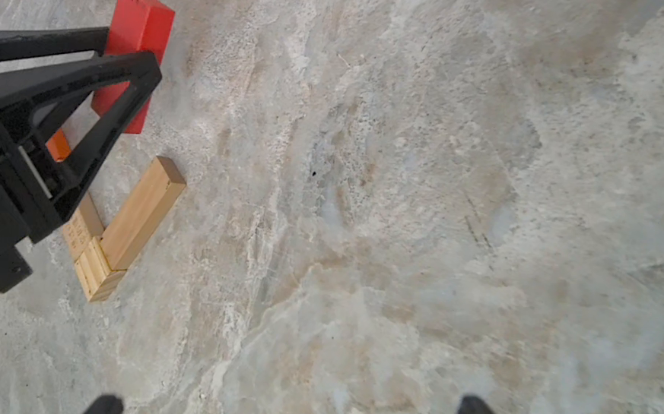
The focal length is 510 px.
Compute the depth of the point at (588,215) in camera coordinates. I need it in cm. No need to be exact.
21 cm.

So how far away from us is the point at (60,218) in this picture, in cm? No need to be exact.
21 cm.

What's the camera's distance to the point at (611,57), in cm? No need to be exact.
21 cm.

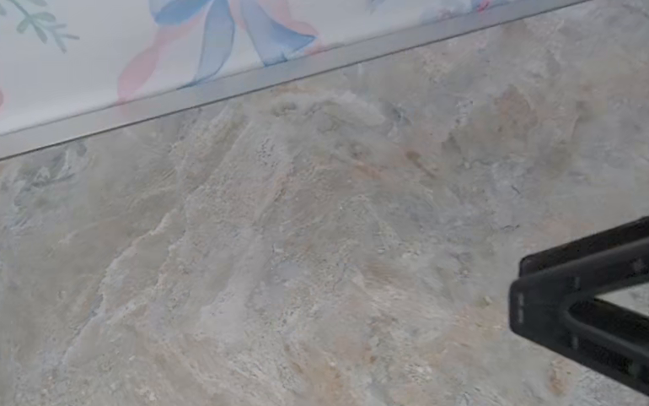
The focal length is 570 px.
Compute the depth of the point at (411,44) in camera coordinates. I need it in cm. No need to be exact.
56 cm.

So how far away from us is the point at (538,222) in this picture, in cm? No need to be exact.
47 cm.

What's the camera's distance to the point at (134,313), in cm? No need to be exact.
35 cm.

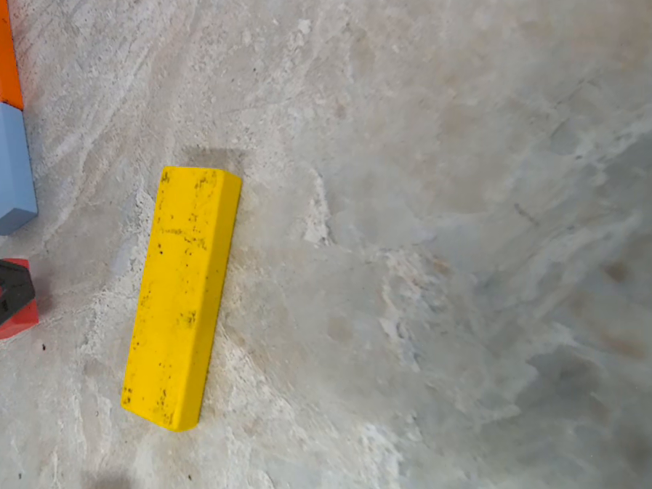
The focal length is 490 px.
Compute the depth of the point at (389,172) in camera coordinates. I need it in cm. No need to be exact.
17 cm.

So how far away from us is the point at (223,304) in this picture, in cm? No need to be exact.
18 cm.

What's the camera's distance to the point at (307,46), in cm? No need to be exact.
19 cm.

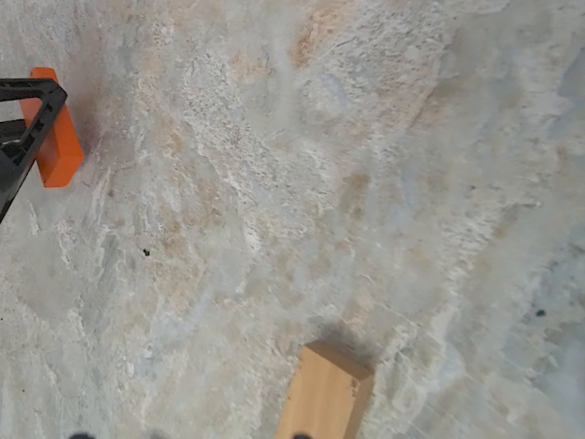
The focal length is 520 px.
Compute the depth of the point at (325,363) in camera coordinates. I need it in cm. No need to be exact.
20 cm.

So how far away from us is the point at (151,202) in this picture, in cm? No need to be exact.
27 cm.

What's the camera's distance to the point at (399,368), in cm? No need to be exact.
21 cm.

